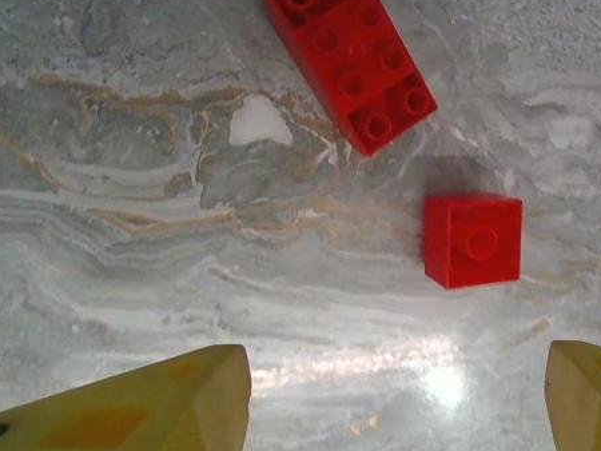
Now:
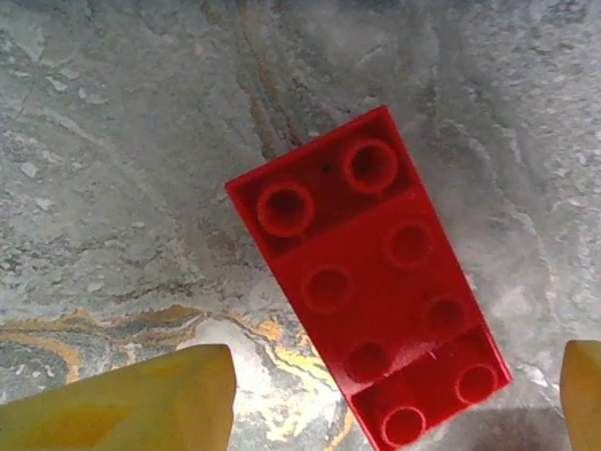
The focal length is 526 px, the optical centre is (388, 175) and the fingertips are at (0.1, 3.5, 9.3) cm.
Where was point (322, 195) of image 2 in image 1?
out of view
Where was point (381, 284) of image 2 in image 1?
[356, 41]
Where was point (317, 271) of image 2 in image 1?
[319, 31]
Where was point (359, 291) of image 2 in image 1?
[345, 43]
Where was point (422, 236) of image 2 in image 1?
[376, 12]
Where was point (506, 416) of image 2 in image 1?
[442, 161]
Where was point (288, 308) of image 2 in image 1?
[299, 83]
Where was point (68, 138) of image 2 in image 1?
out of view
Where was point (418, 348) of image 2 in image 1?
[381, 80]
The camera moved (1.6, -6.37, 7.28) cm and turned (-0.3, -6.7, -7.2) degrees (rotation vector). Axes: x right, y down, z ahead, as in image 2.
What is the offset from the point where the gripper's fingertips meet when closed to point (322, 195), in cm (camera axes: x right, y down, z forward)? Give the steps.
Match in image 1: out of view, so can't triangulate
Depth ≈ 9.4 cm
Right of the camera = (x - centre x) · depth / focal length = (322 - 388) · 9.4 / 526 = -1.2 cm
Down from the camera = (y - centre y) · depth / focal length = (195 - 175) · 9.4 / 526 = 0.4 cm
From the fingertips = (right, down, depth) - fingertips = (-1.2, 0.4, 9.4) - (0.1, 3.5, 9.3) = (-1.3, -3.1, 0.1) cm
Between the fingers? no
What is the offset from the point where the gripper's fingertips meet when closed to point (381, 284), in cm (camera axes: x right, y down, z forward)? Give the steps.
Match in image 1: (356, 41)
Lens distortion: small
Without the rotation = (356, 41) rotated by (0.3, 6.7, 7.2) degrees = (435, 39)
Parallax in y = 39 - 284 = -245 px
Pixels from centre = 39 - 175 = -136 px
Depth = (focal length · move down - pixels from centre · move ahead) / parallax = (526 · (-6.37) - (-136) · 7.28) / (-245) = (-3350.62 - (-990.08)) / (-245) = -2360.54 / (-245) = 9.6 cm
Right of the camera = (x - centre x) · depth / focal length = (381 - 388) · 9.6 / 526 = -0.1 cm
Down from the camera = (y - centre y) · depth / focal length = (284 - 175) · 9.6 / 526 = 2.0 cm
From the fingertips = (right, down, depth) - fingertips = (-0.1, 2.0, 9.6) - (0.1, 3.5, 9.3) = (-0.2, -1.5, 0.3) cm
Between the fingers? maybe
